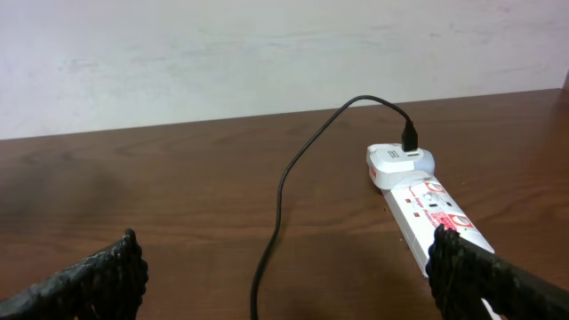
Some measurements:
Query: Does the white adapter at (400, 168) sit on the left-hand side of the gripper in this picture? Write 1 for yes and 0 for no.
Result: 0
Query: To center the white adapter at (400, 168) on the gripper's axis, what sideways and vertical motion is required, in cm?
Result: right 13.4, down 7.5
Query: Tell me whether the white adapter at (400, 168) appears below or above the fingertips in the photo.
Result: above
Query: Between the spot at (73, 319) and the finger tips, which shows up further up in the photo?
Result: the finger tips
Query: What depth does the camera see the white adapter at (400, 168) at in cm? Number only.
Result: 32.8
